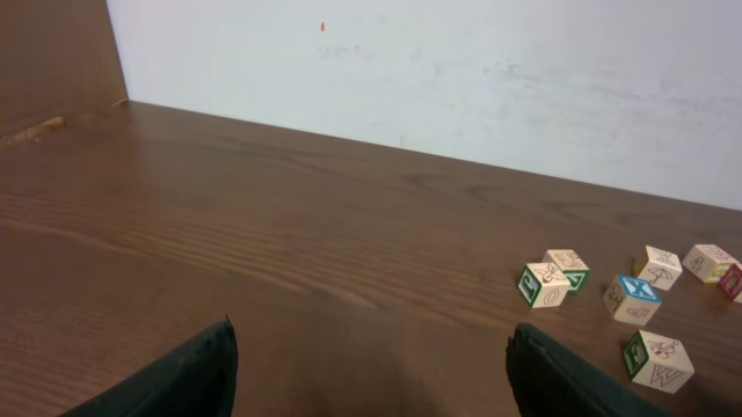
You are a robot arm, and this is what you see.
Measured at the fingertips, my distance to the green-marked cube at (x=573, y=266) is 0.320 m.
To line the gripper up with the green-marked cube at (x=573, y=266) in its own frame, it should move 0.189 m to the right and 0.132 m down.
